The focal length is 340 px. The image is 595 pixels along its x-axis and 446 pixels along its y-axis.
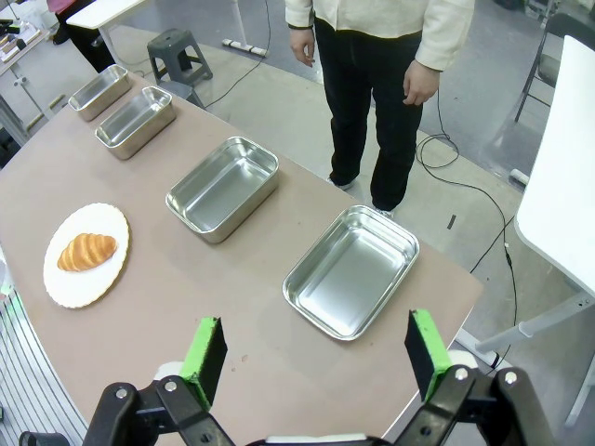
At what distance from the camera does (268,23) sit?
2.618 meters

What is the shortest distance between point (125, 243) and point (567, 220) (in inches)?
32.86

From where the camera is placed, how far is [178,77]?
2.063 metres

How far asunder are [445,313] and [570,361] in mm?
1268

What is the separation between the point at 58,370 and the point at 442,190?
169.0 cm

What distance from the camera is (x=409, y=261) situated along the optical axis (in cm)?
45.2

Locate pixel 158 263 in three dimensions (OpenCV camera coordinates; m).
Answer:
(-0.239, 0.058, 0.542)

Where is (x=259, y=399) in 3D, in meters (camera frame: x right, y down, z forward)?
(-0.053, 0.235, 0.424)

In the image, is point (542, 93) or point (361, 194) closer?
point (361, 194)

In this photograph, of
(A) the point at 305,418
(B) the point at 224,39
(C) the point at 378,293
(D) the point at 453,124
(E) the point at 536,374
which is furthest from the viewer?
(B) the point at 224,39

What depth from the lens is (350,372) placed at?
0.433m

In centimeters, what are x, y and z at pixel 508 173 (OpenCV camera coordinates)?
(117.4, -31.5, 161.0)

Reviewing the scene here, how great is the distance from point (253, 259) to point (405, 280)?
0.786 ft

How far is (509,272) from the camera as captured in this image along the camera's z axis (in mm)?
1340

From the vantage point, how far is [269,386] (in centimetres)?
43.2

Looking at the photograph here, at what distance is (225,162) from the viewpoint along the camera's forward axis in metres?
0.609

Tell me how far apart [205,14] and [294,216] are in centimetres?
336.3

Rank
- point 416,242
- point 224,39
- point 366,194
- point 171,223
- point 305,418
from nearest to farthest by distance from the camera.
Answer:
point 305,418 → point 416,242 → point 171,223 → point 366,194 → point 224,39

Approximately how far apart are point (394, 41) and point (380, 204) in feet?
2.753

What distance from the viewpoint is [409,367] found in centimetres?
42.6

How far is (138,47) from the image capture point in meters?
2.761

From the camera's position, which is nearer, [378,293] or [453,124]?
[378,293]

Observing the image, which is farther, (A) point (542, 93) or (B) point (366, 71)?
(A) point (542, 93)
